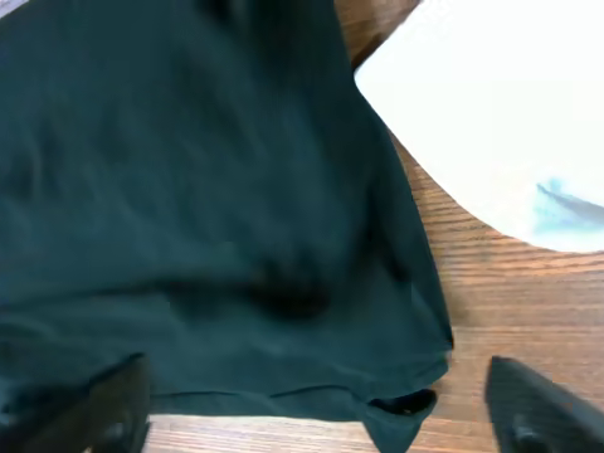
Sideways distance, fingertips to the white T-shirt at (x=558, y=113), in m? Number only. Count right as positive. +0.072
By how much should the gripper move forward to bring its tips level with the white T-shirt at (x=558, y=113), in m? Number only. 0.059
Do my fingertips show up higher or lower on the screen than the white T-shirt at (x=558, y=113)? lower
